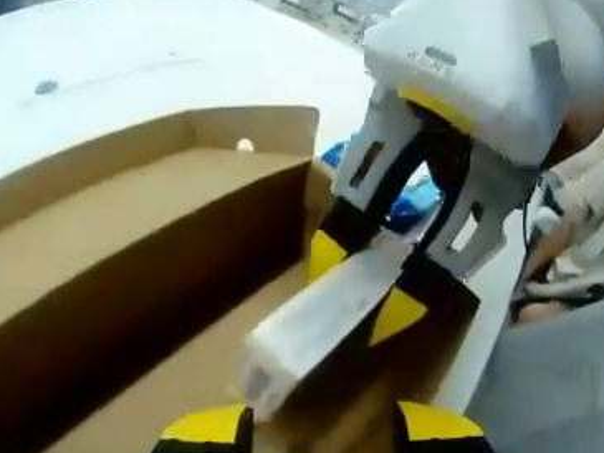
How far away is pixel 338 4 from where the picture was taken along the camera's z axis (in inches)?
152.63

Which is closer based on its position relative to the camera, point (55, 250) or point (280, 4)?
point (55, 250)

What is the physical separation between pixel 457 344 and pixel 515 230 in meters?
0.379

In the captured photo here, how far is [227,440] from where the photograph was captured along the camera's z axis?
0.262 feet

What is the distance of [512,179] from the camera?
5.08 inches

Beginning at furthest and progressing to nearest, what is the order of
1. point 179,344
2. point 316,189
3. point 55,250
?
1. point 316,189
2. point 179,344
3. point 55,250

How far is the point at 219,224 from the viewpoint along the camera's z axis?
0.670 ft

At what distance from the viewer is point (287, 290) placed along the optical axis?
0.271m

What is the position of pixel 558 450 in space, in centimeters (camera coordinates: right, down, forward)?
(18.9, 16.3, 16.6)

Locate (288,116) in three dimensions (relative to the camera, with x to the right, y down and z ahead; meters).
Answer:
(-0.011, -0.085, 0.260)

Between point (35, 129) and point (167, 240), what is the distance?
294 millimetres

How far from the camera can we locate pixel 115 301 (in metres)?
0.163

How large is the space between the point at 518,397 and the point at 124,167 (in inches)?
16.01

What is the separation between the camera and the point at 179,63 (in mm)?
484

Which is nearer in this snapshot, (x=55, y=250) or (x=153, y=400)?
(x=55, y=250)

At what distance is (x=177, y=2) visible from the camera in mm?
743

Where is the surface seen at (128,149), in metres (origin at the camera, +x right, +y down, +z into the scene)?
(-0.156, -0.071, 0.282)

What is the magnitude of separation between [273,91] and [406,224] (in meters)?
0.288

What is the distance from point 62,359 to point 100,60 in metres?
0.482

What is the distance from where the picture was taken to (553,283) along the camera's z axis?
76.8cm

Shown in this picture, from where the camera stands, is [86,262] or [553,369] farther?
[553,369]

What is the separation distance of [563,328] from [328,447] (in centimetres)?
24.9

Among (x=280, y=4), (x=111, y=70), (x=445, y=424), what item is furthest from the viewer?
(x=280, y=4)
